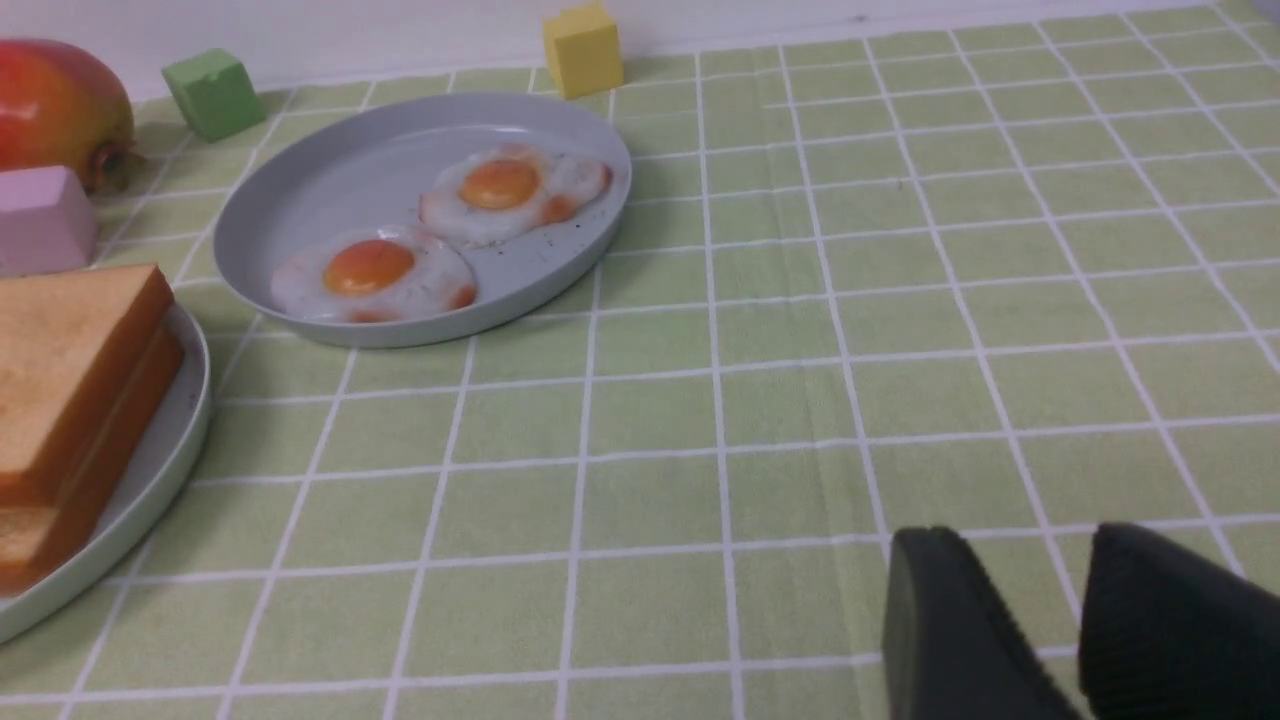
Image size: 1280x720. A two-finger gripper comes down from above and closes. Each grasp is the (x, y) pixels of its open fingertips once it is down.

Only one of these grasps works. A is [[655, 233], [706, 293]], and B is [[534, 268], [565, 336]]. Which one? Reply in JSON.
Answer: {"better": "B", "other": "misses"}

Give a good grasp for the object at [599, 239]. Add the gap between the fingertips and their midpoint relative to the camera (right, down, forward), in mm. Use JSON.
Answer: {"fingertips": [[434, 311], [435, 381]], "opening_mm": 43, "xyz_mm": [-88, -12, 355]}

